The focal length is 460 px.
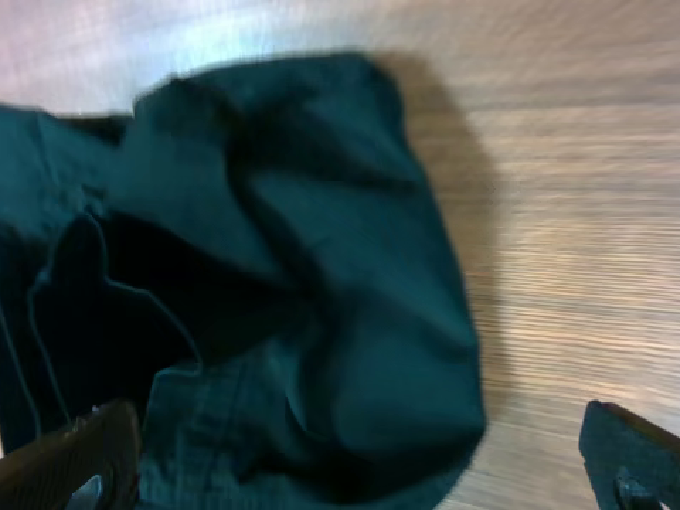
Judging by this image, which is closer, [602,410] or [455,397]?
[602,410]

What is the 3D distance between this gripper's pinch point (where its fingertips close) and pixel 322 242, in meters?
0.144

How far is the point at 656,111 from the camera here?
19.0 cm

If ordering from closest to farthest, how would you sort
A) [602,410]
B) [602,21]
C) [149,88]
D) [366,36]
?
[602,410] < [602,21] < [366,36] < [149,88]

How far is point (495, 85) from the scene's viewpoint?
8.54 inches

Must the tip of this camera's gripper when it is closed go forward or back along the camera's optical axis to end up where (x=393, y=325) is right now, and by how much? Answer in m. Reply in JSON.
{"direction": "forward", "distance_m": 0.145}

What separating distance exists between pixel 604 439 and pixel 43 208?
0.309 m

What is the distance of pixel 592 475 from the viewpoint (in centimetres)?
8.9

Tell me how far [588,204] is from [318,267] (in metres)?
0.135

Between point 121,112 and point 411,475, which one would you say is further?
point 121,112

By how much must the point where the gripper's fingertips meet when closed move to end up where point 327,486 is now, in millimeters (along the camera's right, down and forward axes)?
(-13, 96, 165)

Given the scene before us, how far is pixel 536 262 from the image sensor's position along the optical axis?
22.8 cm

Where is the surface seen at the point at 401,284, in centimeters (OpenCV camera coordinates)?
(3.2, 1.5, 23.2)

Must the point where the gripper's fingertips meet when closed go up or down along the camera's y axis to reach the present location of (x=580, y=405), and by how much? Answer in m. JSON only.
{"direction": "down", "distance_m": 0.046}

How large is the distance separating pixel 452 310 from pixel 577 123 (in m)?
0.107

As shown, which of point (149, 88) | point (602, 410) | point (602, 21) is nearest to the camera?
point (602, 410)

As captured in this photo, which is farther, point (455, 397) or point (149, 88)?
point (149, 88)

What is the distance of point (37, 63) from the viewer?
349 mm

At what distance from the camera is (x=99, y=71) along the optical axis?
324 millimetres

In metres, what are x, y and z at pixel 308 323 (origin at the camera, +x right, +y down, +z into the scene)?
(-0.017, 0.037, 0.251)

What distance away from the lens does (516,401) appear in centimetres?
25.1

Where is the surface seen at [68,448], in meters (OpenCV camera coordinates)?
(-0.042, 0.030, 0.075)

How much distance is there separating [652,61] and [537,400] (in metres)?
0.175

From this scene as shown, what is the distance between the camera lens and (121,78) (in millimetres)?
318

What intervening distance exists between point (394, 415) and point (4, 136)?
28.5 centimetres

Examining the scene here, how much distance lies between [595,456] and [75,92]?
15.00 inches

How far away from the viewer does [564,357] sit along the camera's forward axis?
0.233 m
